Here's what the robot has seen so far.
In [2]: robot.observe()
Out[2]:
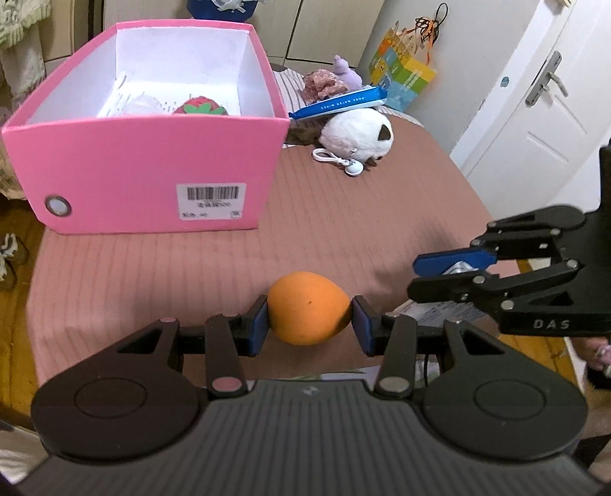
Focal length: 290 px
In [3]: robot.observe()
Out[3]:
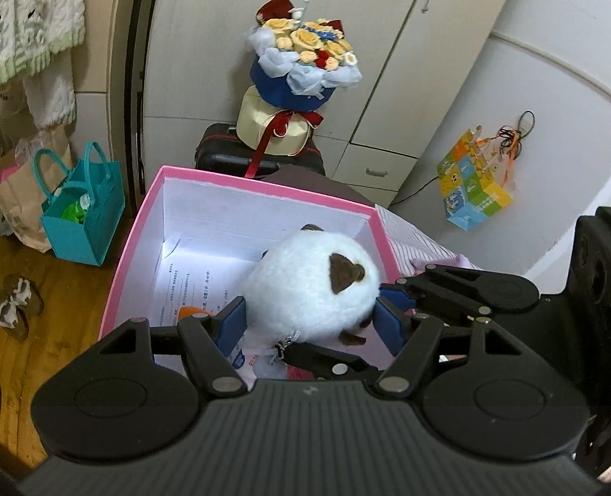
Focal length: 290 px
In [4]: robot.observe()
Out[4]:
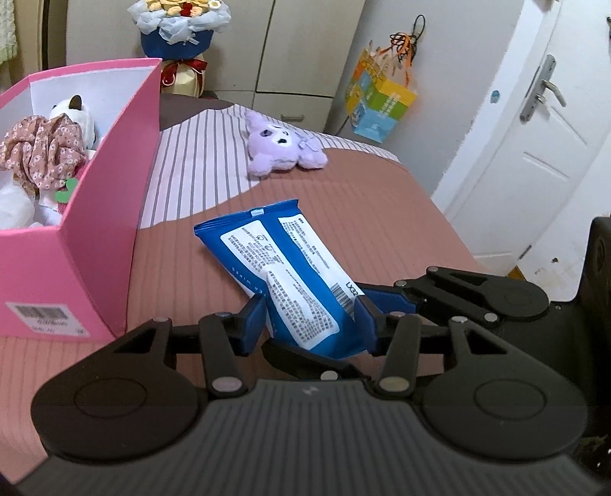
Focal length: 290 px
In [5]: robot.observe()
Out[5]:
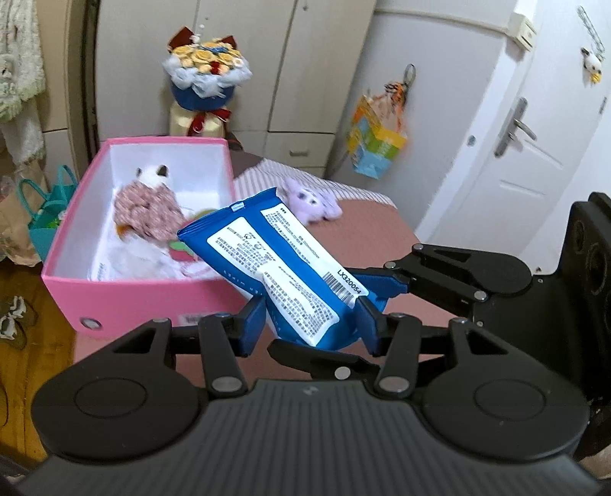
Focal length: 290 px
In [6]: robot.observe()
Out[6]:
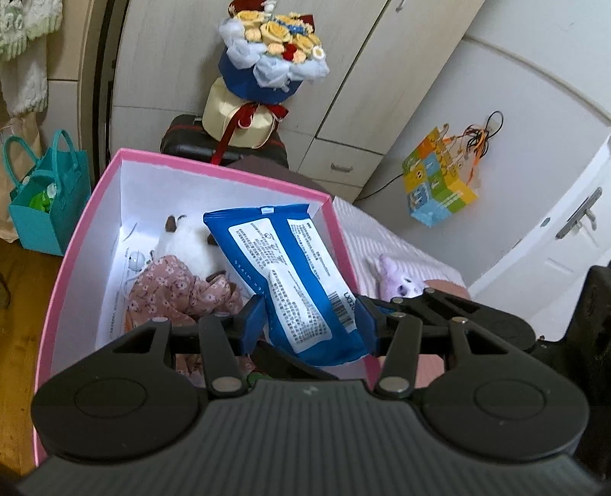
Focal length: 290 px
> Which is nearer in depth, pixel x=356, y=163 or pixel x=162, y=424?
Pixel x=162, y=424
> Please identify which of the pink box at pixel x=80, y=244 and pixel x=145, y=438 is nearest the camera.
Pixel x=145, y=438
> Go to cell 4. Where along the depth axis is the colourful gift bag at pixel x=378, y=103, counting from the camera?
70.1 centimetres
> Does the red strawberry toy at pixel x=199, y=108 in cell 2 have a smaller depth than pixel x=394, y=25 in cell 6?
Yes
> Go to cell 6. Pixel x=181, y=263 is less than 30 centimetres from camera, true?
Yes
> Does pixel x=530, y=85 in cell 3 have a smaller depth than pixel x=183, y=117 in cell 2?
No
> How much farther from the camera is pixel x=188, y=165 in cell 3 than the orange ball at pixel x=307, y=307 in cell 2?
76.3 centimetres
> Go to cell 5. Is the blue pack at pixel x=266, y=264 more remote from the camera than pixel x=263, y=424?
Yes
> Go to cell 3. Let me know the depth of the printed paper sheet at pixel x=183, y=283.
26.4 centimetres
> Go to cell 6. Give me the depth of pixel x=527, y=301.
97.5 centimetres
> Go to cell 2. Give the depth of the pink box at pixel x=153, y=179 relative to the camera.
16.6 centimetres
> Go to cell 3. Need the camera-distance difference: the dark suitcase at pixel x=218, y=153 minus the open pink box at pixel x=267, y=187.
43.7 centimetres
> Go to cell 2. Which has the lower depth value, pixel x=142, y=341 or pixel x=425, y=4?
Pixel x=142, y=341
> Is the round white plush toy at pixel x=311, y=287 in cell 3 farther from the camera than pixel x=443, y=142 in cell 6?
No
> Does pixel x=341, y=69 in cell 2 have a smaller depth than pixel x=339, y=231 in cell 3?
No
